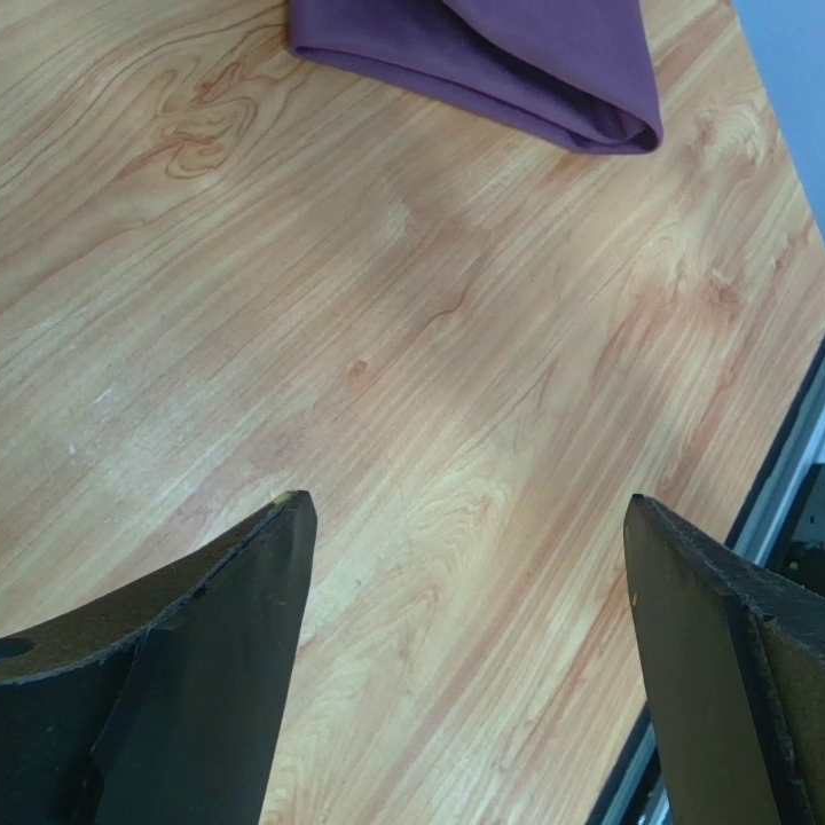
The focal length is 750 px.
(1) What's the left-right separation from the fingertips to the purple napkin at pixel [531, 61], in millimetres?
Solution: right: 25 mm
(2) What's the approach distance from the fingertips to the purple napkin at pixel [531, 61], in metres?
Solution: about 0.252 m
